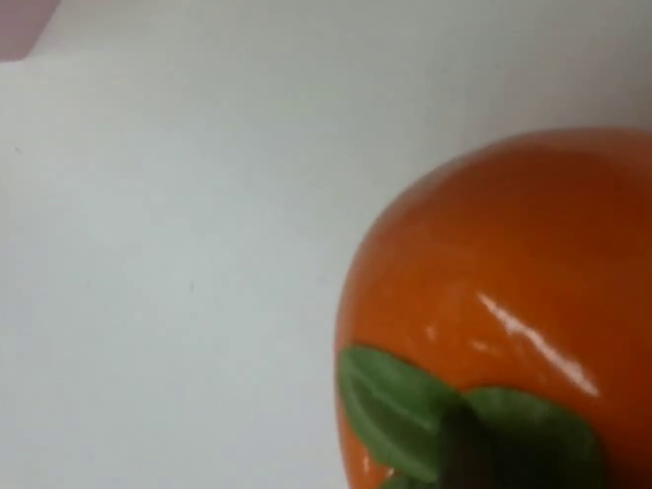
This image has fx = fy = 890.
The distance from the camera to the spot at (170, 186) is 20 cm.
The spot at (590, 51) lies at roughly 15 cm from the camera.
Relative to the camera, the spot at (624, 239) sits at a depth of 9 cm.
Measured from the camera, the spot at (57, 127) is 22 cm away.
